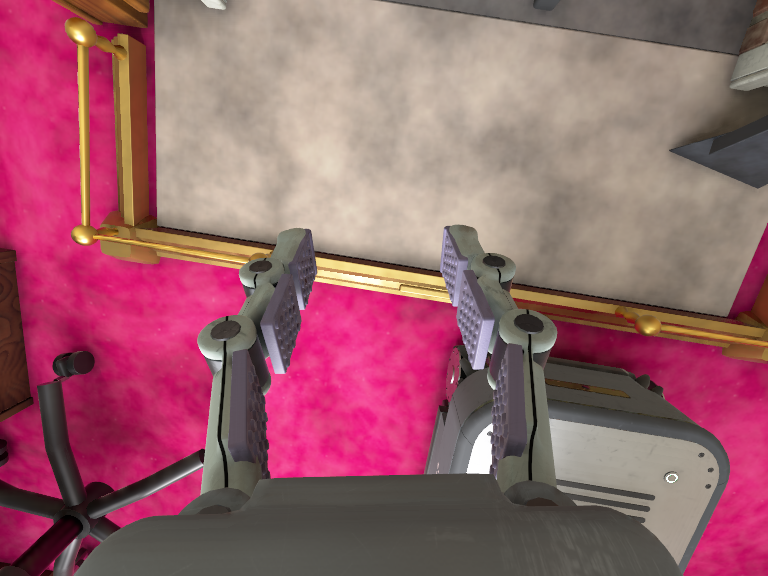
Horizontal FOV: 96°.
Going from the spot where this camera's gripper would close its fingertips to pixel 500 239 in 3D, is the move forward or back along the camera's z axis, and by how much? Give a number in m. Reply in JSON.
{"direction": "forward", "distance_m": 0.531}

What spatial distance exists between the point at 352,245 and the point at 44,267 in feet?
2.230

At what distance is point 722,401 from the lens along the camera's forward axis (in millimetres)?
758

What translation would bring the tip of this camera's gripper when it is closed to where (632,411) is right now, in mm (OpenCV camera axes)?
(380, 195, 389)

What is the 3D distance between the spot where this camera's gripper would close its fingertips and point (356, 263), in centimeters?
53.9

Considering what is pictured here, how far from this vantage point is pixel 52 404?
71.3 centimetres

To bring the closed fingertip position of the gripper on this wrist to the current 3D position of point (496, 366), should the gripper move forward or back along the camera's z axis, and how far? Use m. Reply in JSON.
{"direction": "back", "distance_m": 0.038}

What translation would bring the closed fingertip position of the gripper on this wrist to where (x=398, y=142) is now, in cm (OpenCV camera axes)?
(2.9, -25.9, 49.6)

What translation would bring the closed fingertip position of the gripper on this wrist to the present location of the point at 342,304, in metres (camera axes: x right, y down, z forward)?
(-0.086, 0.042, 0.604)

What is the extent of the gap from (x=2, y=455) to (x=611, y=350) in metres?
1.472

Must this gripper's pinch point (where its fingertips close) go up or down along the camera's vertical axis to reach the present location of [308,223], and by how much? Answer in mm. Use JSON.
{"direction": "up", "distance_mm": 119}

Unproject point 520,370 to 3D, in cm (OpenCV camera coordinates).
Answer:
(3.3, 2.0, 8.3)

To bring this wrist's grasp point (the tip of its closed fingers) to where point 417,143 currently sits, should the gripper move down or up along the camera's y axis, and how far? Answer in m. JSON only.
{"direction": "up", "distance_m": 0.256}

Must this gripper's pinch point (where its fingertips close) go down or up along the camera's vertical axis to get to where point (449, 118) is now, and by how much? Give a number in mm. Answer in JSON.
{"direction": "up", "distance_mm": 296}

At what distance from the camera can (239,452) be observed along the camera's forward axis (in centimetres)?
7.0

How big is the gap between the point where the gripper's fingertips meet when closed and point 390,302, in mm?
600

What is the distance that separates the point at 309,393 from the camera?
802 millimetres

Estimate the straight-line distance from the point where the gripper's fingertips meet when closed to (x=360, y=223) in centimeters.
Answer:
55.1

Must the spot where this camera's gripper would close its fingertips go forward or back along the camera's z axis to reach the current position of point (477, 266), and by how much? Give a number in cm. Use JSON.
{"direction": "back", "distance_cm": 2.1}

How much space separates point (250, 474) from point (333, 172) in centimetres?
64.0
